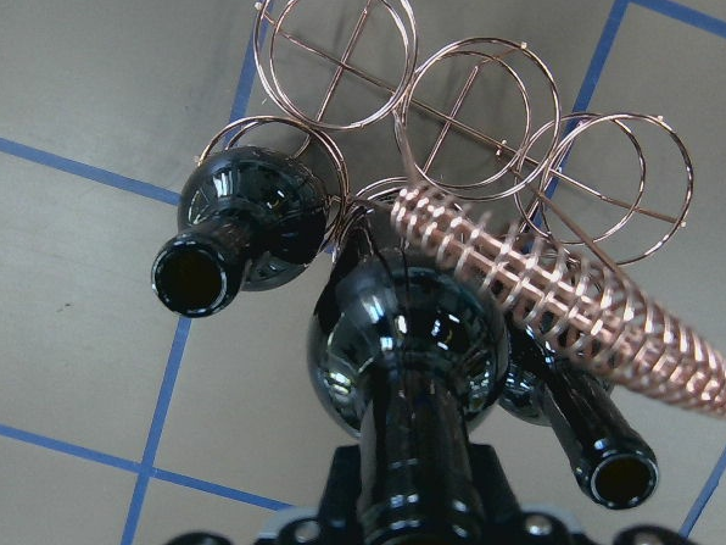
1. Which is closest to the camera between the spot at <185, 196> and the twisted handle at <563, 292>?
twisted handle at <563, 292>
2. Which is closest to the camera between the spot at <397, 300> and the spot at <193, 32>?
spot at <397, 300>
3. Which is closest to the camera between the spot at <609, 287> and the spot at <608, 250>?
spot at <609, 287>
4. Which is closest to the camera between the spot at <45, 198> and the spot at <363, 521>?
spot at <363, 521>
5. Distance, the spot at <363, 521> to the twisted handle at <563, 292>? Use inches. Digits only.
2.7
